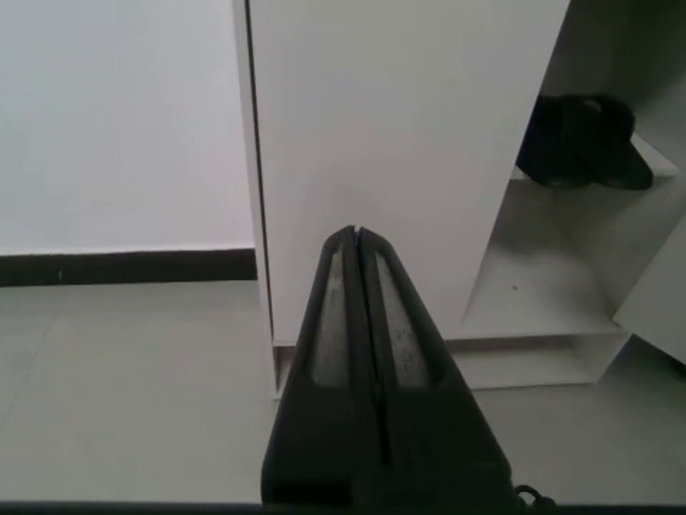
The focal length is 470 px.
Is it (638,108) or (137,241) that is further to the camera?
(137,241)

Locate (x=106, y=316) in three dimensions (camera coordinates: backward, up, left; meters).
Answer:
(-0.769, -0.100, 0.402)

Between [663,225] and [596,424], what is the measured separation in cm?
30.9

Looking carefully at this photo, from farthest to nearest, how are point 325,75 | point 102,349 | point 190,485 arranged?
point 102,349
point 190,485
point 325,75

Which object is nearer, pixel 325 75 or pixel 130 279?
pixel 325 75

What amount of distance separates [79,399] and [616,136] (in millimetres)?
807

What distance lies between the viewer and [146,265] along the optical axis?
0.794 meters

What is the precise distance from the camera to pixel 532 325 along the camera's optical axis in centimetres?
64.7

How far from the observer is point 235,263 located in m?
0.816

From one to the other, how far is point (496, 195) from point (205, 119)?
16.38 inches

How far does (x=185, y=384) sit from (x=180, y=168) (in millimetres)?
329

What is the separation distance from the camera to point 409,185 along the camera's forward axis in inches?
17.64

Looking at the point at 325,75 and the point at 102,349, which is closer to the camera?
the point at 325,75

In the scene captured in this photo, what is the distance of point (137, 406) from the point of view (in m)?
0.664

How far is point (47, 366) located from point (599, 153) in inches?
32.42

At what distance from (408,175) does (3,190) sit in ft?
2.076

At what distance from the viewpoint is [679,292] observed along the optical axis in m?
0.571

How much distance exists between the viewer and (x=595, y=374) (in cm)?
72.5

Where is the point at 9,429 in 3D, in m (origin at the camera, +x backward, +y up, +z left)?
(-0.629, -0.244, 0.473)

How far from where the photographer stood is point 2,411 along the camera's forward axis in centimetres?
64.7

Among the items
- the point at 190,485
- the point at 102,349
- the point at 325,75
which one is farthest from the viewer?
the point at 102,349

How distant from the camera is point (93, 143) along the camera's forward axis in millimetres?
658

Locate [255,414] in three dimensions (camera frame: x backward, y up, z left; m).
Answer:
(-0.669, -0.227, 0.129)
